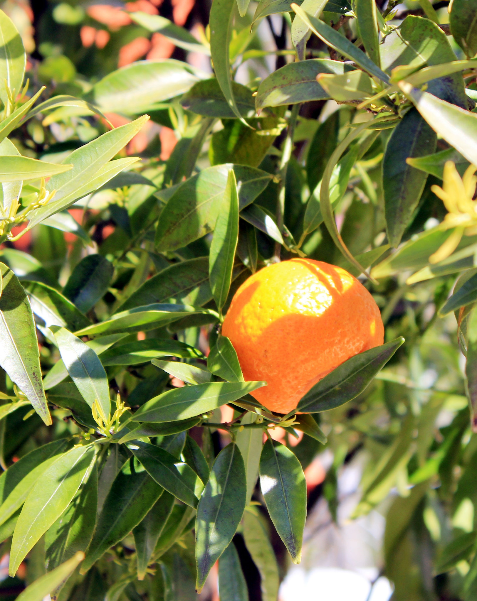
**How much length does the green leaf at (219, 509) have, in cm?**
around 6.2 cm

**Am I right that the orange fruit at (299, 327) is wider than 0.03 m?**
yes

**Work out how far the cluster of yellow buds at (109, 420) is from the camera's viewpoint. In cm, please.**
around 31.9 cm

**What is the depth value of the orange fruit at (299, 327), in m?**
around 0.318 m

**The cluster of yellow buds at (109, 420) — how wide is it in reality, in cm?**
around 1.7 cm

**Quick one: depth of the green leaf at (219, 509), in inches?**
around 12.4 in

